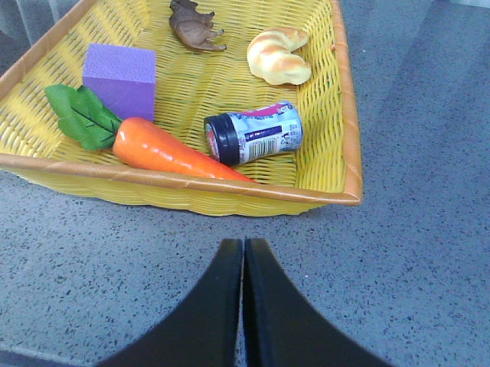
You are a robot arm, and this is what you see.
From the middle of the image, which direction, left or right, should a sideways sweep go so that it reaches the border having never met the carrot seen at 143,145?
Right

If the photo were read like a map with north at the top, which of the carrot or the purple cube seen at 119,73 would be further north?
The purple cube

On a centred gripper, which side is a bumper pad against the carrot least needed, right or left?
Right

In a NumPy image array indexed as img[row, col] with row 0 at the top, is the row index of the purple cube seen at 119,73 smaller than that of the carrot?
Yes

